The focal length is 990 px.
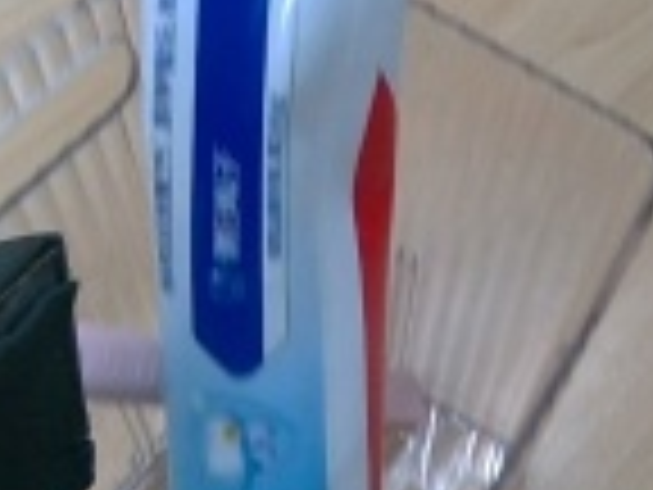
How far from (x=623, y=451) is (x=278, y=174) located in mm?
136

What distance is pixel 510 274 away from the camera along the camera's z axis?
195mm

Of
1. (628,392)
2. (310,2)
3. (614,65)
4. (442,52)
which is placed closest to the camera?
(310,2)

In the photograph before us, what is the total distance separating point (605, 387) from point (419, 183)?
0.086 meters

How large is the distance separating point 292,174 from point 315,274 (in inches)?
0.61

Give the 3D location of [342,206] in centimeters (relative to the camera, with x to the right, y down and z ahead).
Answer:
(0.3, -0.6, 15.0)

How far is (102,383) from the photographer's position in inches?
6.51

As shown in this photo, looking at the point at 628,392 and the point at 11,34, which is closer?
the point at 628,392

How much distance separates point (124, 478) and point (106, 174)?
84 mm

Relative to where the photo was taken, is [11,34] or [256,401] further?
[11,34]

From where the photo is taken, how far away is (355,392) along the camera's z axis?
0.515ft

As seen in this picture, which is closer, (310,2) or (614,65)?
(310,2)

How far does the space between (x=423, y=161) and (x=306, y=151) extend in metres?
0.051

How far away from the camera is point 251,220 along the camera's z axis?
143 mm

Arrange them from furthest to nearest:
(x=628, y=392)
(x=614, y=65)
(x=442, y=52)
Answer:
1. (x=614, y=65)
2. (x=628, y=392)
3. (x=442, y=52)

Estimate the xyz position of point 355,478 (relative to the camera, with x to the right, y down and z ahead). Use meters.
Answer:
(0.005, 0.038, 0.159)

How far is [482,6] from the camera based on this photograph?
33.4 cm

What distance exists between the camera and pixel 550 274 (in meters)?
0.187

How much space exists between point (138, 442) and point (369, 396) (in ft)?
0.303

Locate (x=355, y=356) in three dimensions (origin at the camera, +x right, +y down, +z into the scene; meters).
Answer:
(0.005, 0.018, 0.156)

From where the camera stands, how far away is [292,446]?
151 millimetres

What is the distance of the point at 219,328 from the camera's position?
0.147 metres

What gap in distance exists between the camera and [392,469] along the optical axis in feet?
0.765
